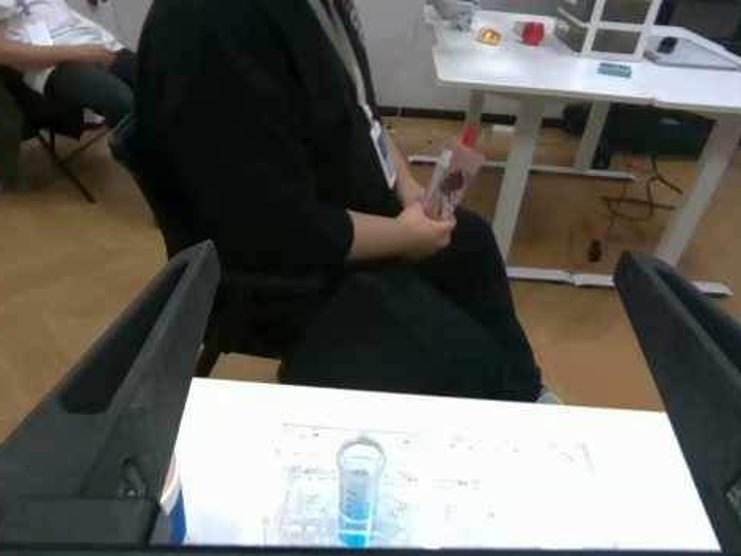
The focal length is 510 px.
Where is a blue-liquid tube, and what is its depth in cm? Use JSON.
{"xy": [361, 454], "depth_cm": 31.8}
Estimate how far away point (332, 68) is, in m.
0.70
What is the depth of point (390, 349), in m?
0.75
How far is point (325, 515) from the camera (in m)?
0.40
